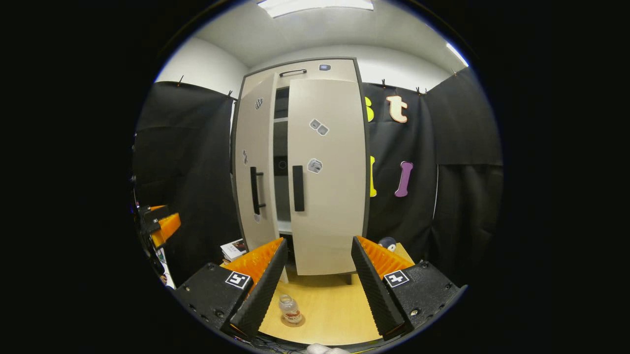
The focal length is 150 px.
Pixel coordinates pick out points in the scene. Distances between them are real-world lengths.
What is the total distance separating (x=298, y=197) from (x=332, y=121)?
294 millimetres

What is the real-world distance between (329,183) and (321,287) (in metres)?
0.57

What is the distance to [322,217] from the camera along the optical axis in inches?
18.75

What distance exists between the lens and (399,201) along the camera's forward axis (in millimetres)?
998

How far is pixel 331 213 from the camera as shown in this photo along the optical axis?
477 millimetres

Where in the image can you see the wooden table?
(330, 305)

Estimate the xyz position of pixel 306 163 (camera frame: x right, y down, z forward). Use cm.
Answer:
(-2.6, -8.6, 44.2)

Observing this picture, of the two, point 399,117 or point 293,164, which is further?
point 399,117

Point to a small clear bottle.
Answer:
(290,309)

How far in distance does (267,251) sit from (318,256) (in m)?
0.44

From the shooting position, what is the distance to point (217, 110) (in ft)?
2.57

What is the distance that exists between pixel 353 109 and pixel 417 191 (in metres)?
0.93

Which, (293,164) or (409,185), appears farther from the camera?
(409,185)

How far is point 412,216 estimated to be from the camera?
1.00 m

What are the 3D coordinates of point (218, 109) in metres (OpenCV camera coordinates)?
(-0.759, -0.704, 0.787)

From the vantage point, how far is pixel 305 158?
1.444 feet

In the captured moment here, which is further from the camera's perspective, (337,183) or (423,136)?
(423,136)

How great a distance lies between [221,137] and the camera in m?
0.88

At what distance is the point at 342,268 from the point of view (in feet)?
1.68
